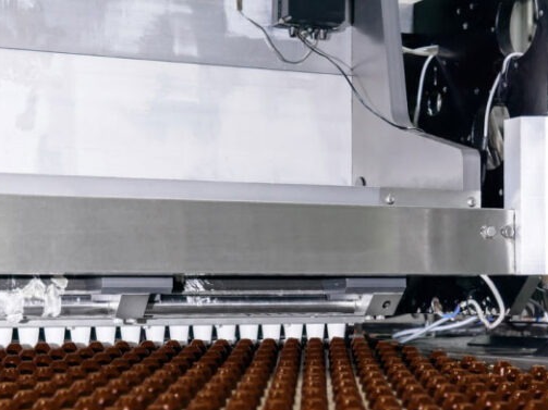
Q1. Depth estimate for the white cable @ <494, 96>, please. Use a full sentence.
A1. The camera sees the white cable @ <494, 96> at a depth of 7.3 ft.

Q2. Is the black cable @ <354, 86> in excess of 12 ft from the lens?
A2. no

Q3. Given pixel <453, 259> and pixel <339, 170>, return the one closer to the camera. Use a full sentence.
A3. Pixel <453, 259> and pixel <339, 170> differ in depth, and the closer of them is pixel <453, 259>.

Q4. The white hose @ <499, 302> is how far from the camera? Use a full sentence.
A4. The white hose @ <499, 302> appears at a camera distance of 7.0 ft.

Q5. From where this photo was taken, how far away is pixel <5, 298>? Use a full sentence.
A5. Pixel <5, 298> sits 6.6 ft from the camera.

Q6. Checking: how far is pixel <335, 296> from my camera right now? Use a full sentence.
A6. The camera is separated from pixel <335, 296> by 7.1 ft.

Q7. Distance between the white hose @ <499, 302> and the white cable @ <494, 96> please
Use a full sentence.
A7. The estimated distance from the white cable @ <494, 96> to the white hose @ <499, 302> is 1.0 ft.

